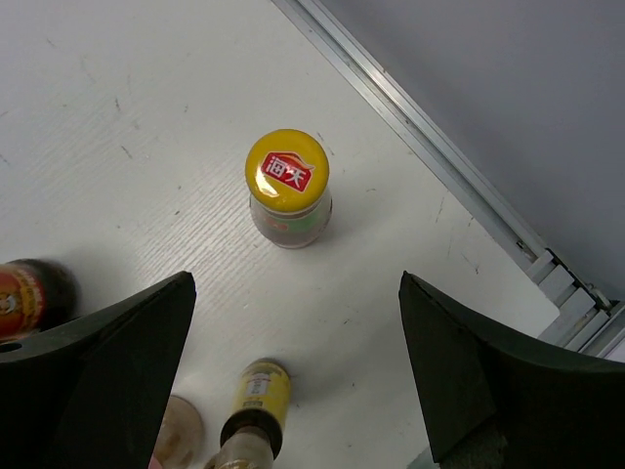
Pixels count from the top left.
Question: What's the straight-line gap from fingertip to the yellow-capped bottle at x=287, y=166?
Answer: 1.8 in.

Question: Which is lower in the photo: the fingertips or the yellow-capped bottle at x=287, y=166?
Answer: The fingertips.

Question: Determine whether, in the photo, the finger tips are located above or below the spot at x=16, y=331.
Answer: Above.

